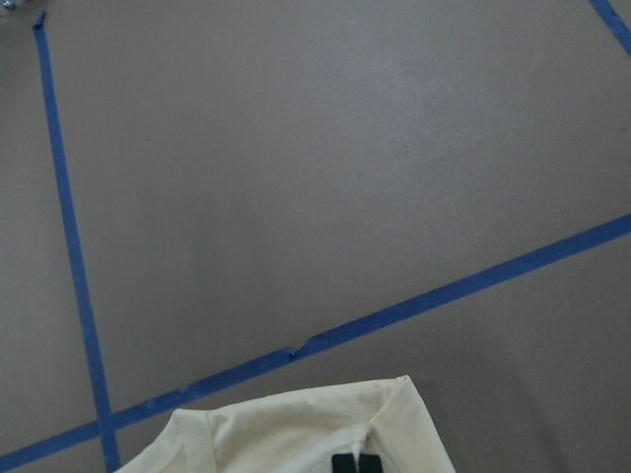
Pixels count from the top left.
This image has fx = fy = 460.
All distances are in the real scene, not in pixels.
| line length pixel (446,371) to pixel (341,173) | 139 mm |
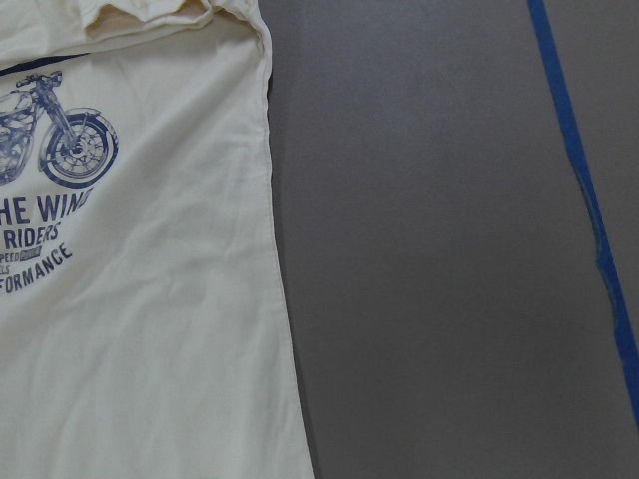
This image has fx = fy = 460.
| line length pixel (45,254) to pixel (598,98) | 351 mm |
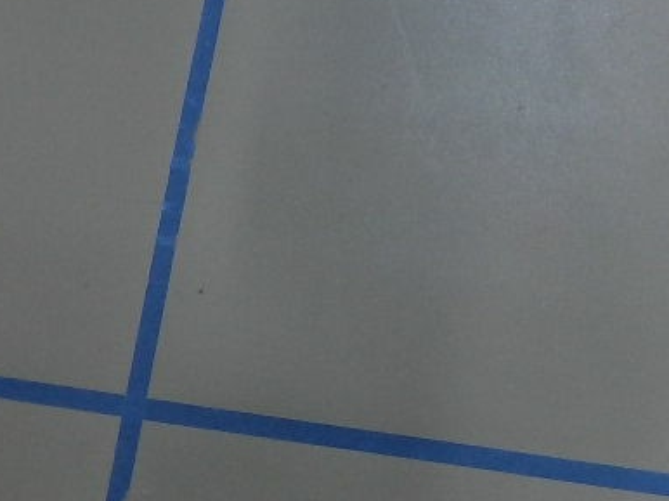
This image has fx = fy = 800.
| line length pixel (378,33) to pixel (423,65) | 27 mm |
